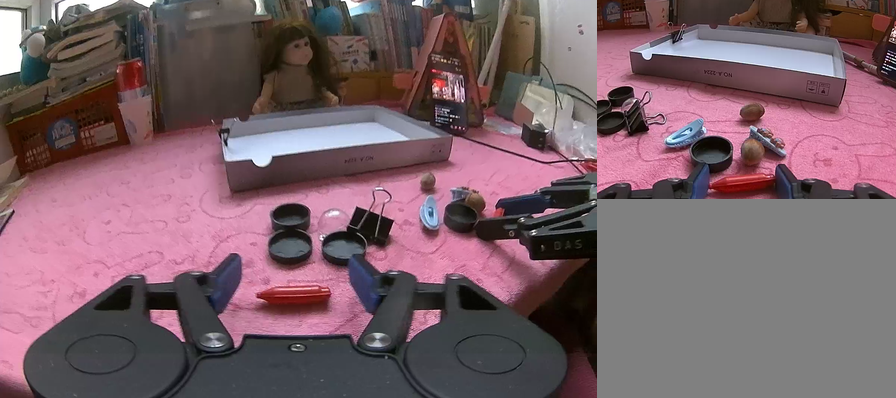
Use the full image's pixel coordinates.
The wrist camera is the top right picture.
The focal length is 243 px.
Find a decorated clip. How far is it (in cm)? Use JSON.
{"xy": [767, 143], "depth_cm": 19.2}
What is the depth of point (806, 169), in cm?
17.9
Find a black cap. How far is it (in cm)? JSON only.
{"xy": [711, 153], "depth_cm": 18.9}
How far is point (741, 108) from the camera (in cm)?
23.5
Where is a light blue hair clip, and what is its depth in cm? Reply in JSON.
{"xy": [684, 136], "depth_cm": 19.7}
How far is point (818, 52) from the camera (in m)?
0.447
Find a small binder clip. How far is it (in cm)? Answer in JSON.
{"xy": [678, 34], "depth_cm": 43.3}
